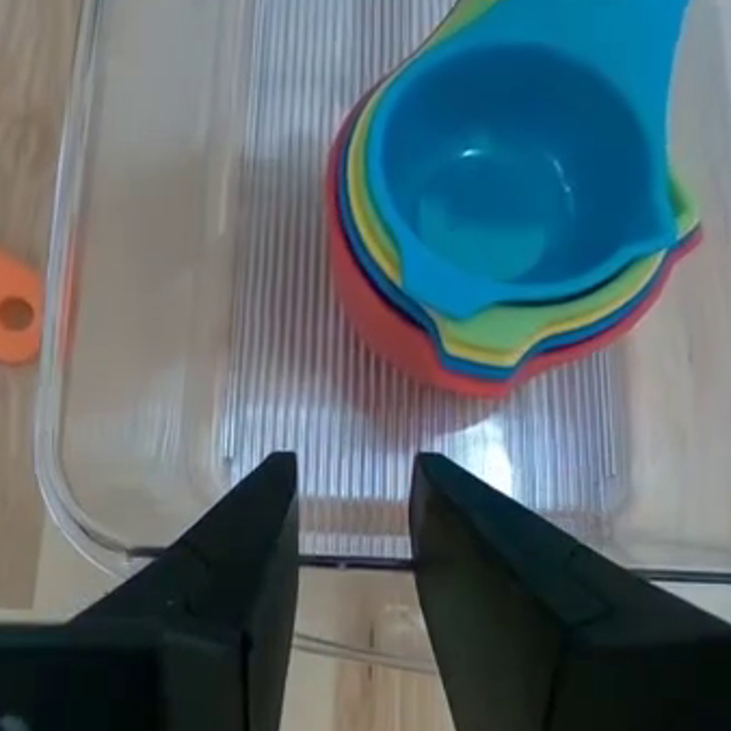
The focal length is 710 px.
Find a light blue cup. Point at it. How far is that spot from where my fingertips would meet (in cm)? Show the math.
Where the fingertips would meet: pixel (358, 483), depth ≈ 10.9 cm
Light blue cup: pixel (520, 178), depth ≈ 17.6 cm
Forward = object depth − fingertip depth = 17.6 − 10.9 = 6.7 cm
Right of the fingertips ≈ 4.7 cm
Down from the fingertips ≈ -6.5 cm
Total distance = √(forward² + right² + down²) = √(6.7² + 4.7² + (-6.5)²) = 10.5 cm
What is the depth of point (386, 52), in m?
0.253
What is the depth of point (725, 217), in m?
0.236
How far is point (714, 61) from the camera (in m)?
0.251
